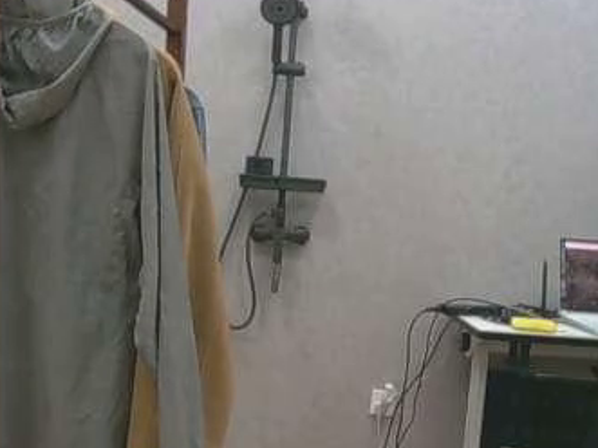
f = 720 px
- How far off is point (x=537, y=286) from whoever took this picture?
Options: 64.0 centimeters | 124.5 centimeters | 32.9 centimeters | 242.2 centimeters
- 242.2 centimeters
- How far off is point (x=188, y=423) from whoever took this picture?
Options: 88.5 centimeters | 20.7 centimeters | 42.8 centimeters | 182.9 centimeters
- 88.5 centimeters
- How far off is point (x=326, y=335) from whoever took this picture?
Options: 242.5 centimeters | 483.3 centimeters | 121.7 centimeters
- 242.5 centimeters
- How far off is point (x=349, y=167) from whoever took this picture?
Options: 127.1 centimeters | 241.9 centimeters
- 241.9 centimeters
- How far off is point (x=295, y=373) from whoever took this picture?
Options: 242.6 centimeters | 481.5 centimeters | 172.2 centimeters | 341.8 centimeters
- 242.6 centimeters
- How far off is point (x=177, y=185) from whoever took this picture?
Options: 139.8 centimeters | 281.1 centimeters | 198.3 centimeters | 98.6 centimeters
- 98.6 centimeters
